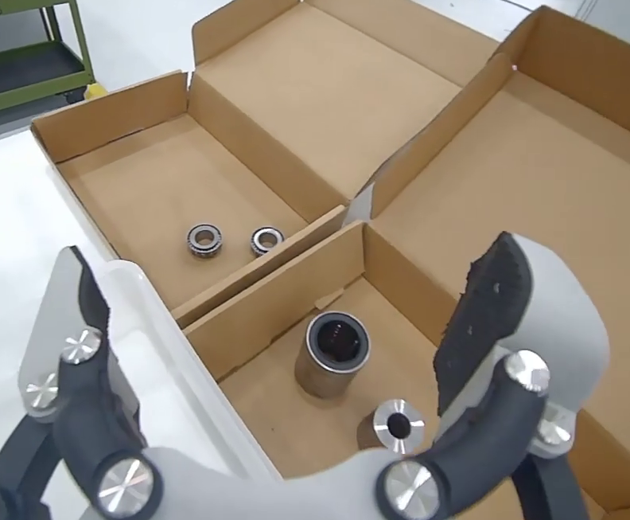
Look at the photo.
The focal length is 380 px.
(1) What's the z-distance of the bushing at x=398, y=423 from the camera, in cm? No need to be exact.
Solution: Maybe 30 centimeters.
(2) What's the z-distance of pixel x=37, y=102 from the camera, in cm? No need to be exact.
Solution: Maybe 133 centimeters.
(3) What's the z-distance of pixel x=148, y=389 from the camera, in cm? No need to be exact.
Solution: Maybe 33 centimeters.
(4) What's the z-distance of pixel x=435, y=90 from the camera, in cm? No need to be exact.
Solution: Maybe 43 centimeters.
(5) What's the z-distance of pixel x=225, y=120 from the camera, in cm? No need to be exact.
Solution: Maybe 48 centimeters.
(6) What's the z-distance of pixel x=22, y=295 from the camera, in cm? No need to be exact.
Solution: Maybe 35 centimeters.
